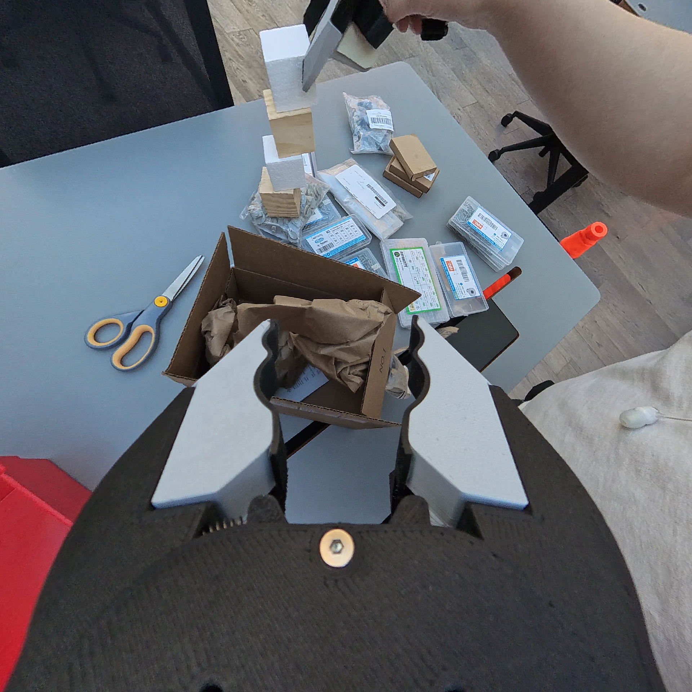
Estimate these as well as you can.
Query: Estimate the camera's range to the spot at pixel (181, 101).
Result: approx. 595 millimetres
Query: Estimate the camera's range to the spot at pixel (257, 282).
Result: approx. 398 millimetres
Query: Estimate the camera's range to the spot at pixel (109, 177).
Result: approx. 467 millimetres
Query: Estimate the camera's range to the spot at pixel (578, 147).
Result: approx. 279 millimetres
Query: Estimate the camera's range to the spot at pixel (412, 129).
Result: approx. 668 millimetres
